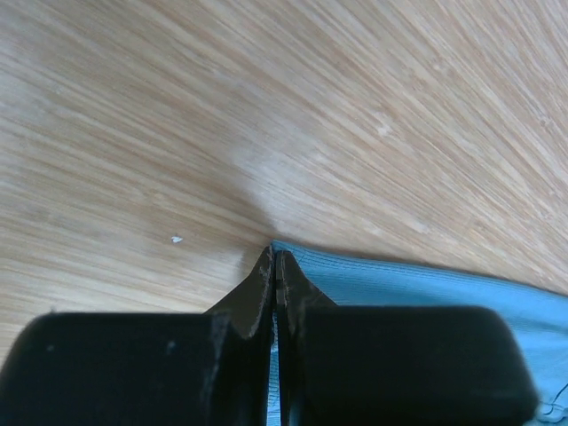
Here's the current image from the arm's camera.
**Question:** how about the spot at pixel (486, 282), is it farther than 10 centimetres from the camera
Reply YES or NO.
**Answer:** YES

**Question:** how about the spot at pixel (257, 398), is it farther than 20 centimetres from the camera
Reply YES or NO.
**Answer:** NO

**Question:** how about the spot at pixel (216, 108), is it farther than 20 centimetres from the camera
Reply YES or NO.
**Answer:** NO

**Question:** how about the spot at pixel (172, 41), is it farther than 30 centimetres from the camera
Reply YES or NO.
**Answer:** NO

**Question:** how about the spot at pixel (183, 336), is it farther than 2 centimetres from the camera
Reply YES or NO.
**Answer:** YES

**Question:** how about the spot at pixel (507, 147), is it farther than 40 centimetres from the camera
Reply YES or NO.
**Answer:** NO

